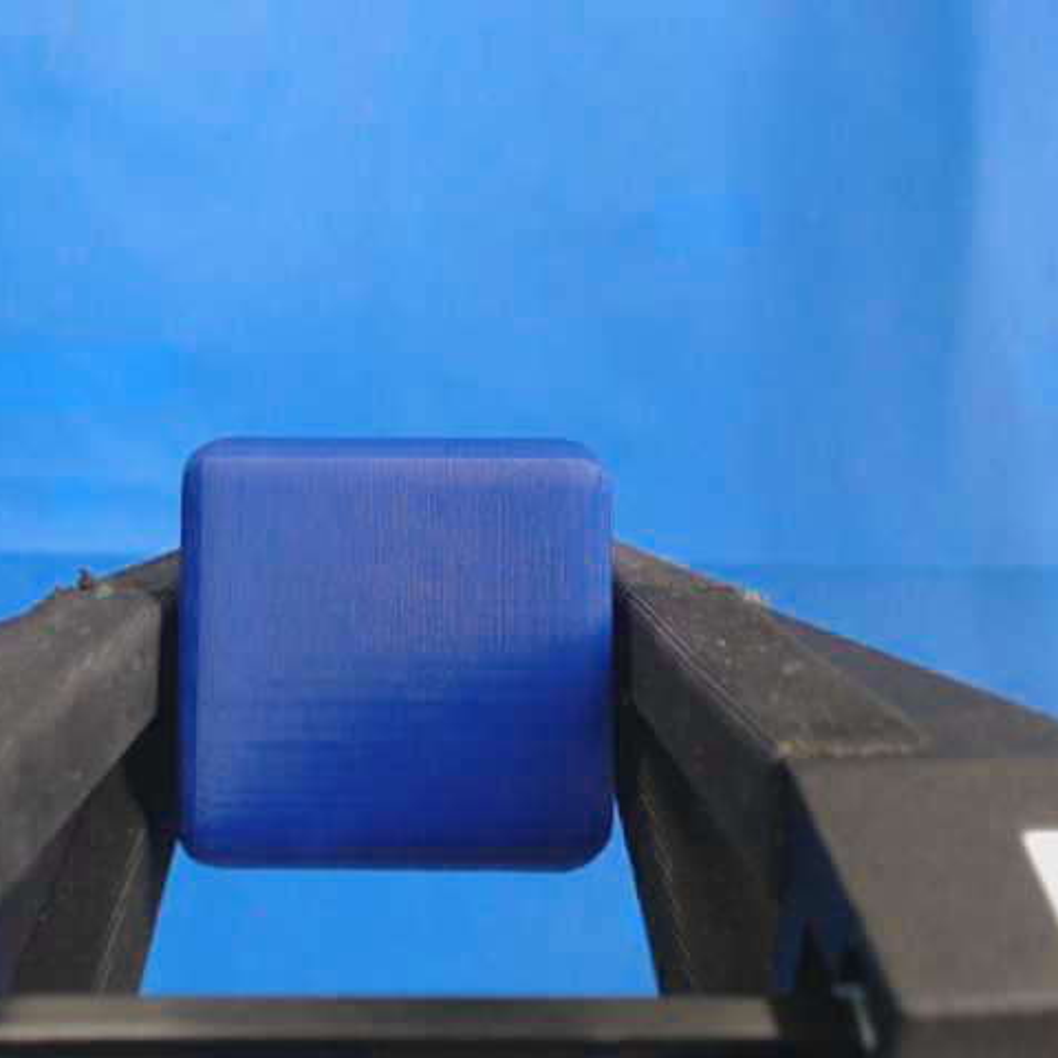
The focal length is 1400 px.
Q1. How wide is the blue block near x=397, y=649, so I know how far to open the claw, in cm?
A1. 4.2 cm

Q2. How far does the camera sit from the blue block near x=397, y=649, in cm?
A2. 13.7 cm

